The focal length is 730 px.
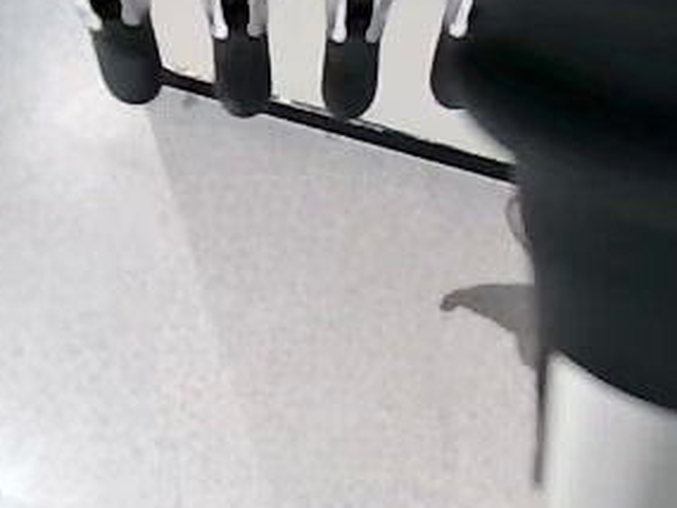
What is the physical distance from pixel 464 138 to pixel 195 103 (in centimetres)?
23.2

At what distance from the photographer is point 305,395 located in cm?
54.4

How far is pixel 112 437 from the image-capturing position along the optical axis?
1.665ft

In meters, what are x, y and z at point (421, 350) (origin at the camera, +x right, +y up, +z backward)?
(0.066, -0.077, -0.576)

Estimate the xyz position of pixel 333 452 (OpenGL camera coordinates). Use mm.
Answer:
(-3, -148, -525)

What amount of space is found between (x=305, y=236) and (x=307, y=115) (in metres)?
0.112

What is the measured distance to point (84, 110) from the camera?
626 millimetres

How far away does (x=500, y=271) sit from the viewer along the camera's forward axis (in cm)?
62.1

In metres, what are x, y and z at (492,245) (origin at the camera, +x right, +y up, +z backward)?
(0.130, 0.005, -0.631)

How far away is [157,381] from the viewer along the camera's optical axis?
0.532m

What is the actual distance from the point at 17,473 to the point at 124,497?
77mm

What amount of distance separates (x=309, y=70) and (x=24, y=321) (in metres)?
0.298

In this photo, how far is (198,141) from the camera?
631 millimetres

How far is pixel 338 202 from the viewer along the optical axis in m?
0.626

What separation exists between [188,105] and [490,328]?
31.9 centimetres

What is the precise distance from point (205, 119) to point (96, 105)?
92mm

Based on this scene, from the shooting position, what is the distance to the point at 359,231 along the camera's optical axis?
617 millimetres

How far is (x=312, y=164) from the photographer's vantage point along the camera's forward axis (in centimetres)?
63.8
